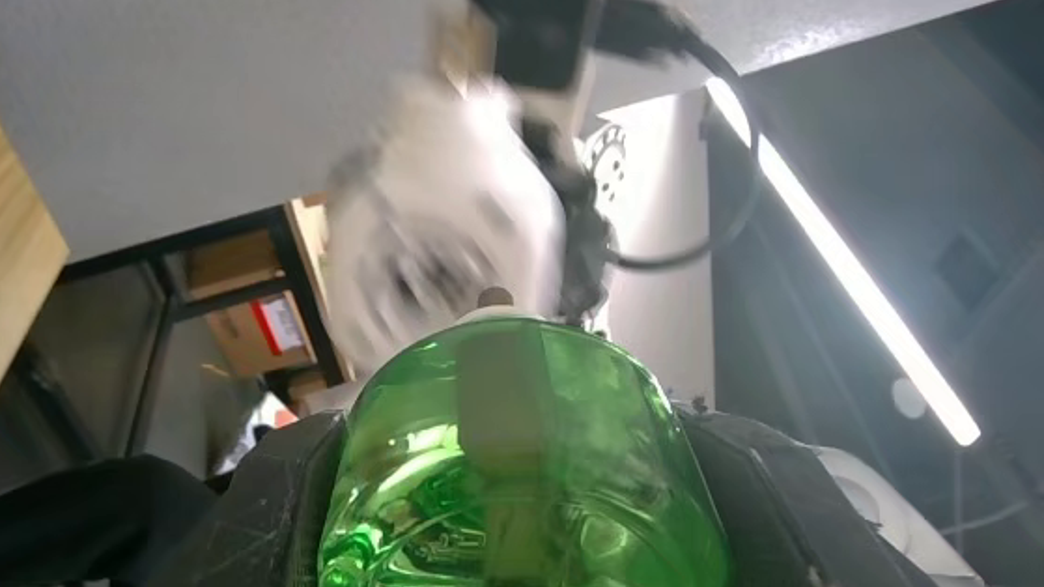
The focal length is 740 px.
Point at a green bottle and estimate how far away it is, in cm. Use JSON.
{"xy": [523, 561], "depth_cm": 7.7}
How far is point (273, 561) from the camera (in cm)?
6.7
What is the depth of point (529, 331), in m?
0.094
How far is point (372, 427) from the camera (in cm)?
8.6
